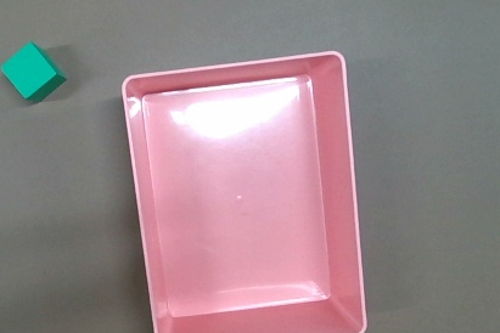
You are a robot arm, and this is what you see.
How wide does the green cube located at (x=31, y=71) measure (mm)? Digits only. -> 54
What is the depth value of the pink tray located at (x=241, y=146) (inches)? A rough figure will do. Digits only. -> 24
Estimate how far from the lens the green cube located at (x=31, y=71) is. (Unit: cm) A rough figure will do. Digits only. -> 55
